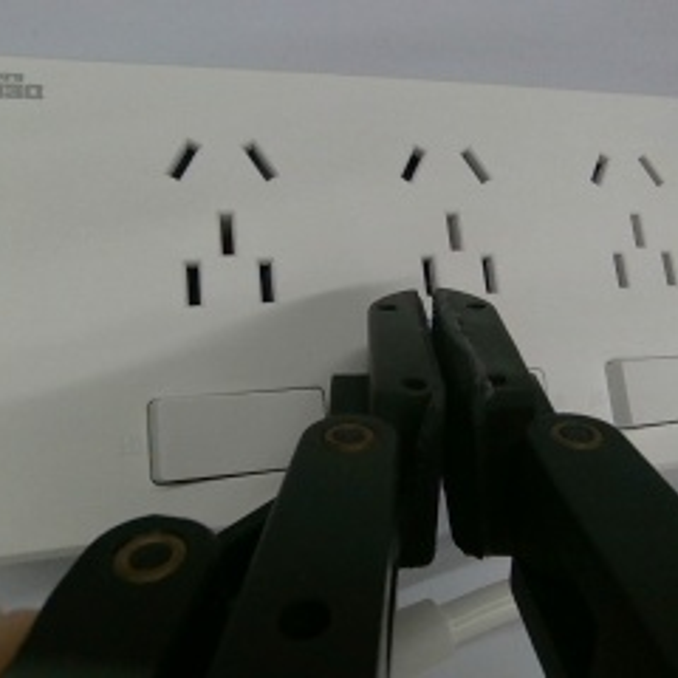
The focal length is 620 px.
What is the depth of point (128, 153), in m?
0.107
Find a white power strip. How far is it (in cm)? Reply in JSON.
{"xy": [179, 213], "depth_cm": 10.6}
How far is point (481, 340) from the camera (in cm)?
8.4
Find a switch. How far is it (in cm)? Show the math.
Pixel: (665, 388)
Opposite edges: (666, 356), (671, 421)
Span in pixels = sqrt((671 - 666)**2 + (421 - 356)**2) = 65 px
Real span ~ 1.3 cm
Depth = focal length * real span / span in pixels = 620 * 1.3 / 65 = 12.4 cm
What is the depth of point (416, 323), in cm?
9.0
